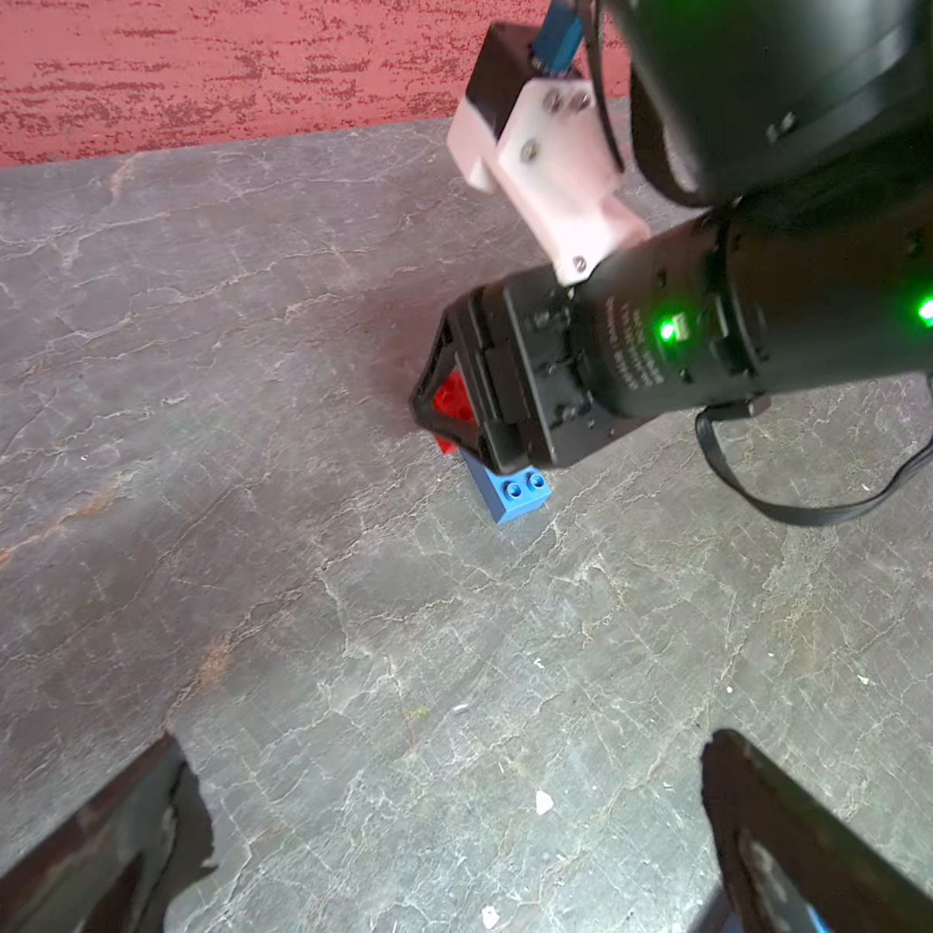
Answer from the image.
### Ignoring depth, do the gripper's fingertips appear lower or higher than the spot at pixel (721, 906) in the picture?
Higher.

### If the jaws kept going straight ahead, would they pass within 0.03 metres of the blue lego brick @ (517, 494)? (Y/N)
N.

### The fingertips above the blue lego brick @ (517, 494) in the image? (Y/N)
N.

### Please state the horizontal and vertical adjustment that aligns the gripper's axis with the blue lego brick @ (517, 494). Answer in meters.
Right 0.040 metres; down 0.062 metres.

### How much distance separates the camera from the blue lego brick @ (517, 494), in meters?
0.298 metres.

